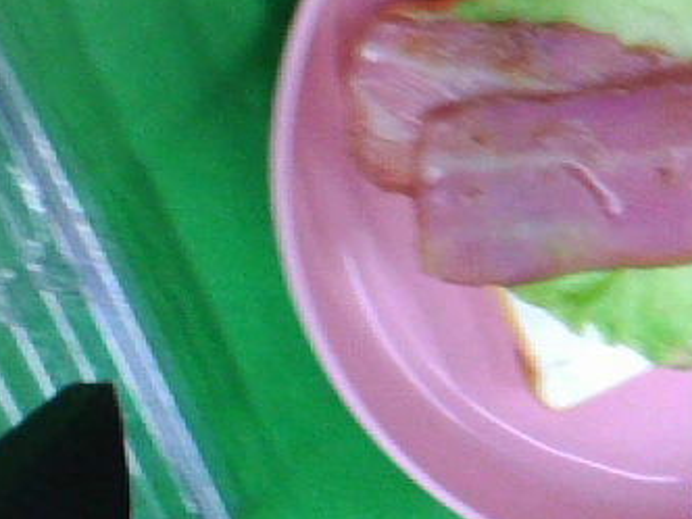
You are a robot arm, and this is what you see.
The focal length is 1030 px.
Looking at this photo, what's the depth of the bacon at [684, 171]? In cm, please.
That's 23.8cm.
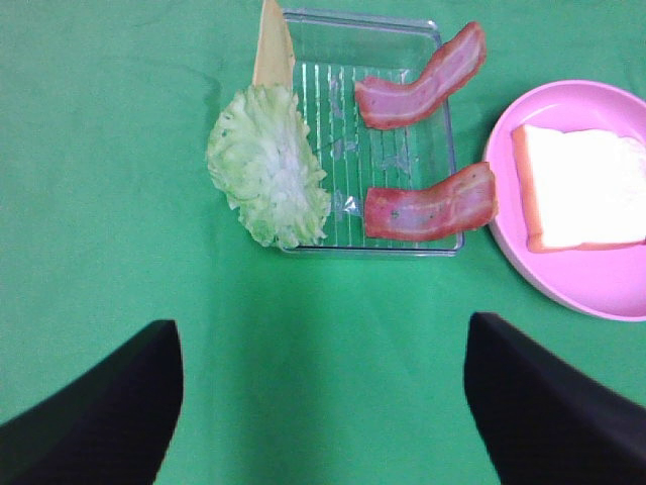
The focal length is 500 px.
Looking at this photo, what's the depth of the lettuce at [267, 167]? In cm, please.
That's 33.1cm.
